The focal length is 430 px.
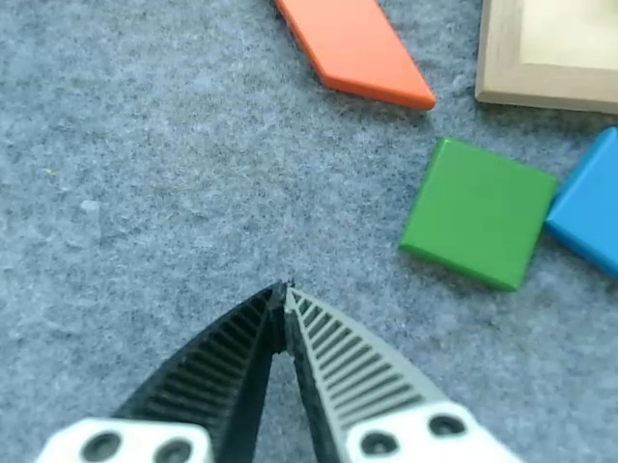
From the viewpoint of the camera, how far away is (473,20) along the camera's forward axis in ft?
0.454

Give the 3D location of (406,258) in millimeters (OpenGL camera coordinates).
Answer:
(30, -8, -134)

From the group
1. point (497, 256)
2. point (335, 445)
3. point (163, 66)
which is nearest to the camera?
point (335, 445)

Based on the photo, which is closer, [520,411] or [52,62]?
[520,411]

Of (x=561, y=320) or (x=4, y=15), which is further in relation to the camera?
(x=4, y=15)

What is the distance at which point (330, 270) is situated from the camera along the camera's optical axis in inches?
5.34

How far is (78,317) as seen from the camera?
14.0cm

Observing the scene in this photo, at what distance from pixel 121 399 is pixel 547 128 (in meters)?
0.157

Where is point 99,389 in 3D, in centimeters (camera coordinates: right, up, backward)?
(-6.6, -4.9, -13.8)

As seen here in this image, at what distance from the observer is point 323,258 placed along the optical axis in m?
0.136

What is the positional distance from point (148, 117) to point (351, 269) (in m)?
0.083

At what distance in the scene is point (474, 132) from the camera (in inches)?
5.34

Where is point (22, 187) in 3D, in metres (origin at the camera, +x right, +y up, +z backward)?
(-0.095, 0.015, -0.146)

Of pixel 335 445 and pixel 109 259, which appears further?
pixel 109 259

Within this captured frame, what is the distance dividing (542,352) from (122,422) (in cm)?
11.4

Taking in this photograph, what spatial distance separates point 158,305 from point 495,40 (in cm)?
13.0

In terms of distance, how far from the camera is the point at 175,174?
142 mm

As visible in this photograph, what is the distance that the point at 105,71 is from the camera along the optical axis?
0.147m

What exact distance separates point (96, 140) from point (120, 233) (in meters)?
0.033

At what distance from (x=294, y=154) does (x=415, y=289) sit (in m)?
0.057

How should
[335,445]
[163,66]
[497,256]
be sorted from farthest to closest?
[163,66]
[497,256]
[335,445]

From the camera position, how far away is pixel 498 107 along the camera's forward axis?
5.35 inches

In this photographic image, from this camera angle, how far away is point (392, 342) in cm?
13.2
